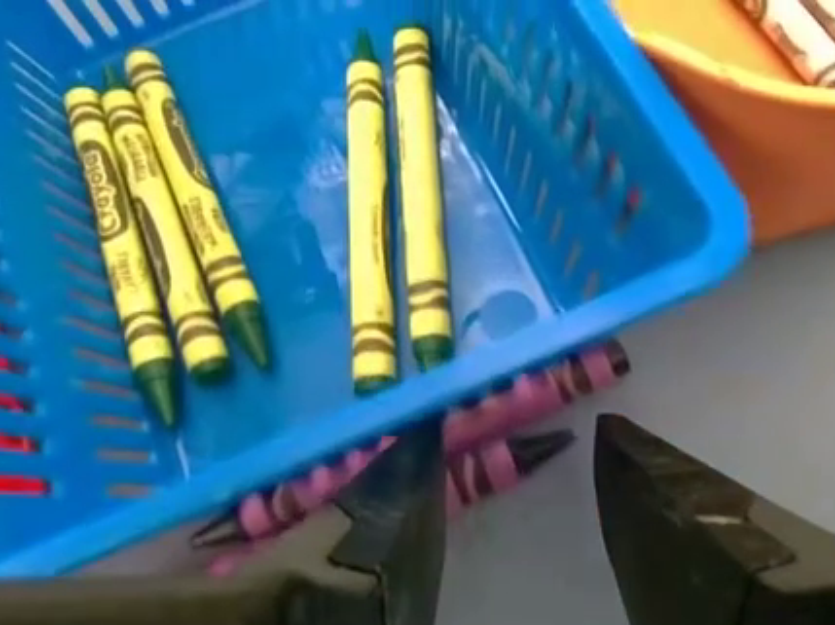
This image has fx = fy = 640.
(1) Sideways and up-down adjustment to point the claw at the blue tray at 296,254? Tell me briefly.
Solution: Approximately 4.7 cm left and 2.6 cm up.
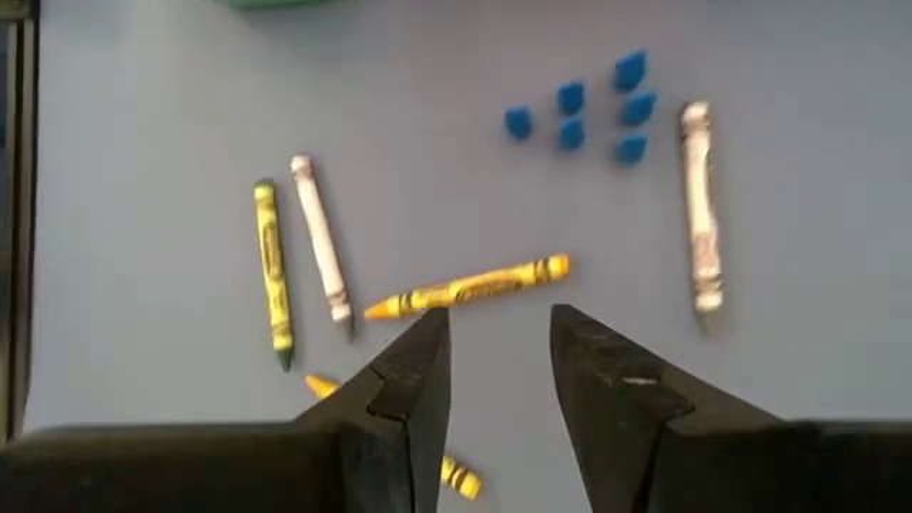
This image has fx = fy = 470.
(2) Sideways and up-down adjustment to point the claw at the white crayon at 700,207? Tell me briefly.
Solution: Approximately 8.1 cm right and 1.2 cm up.
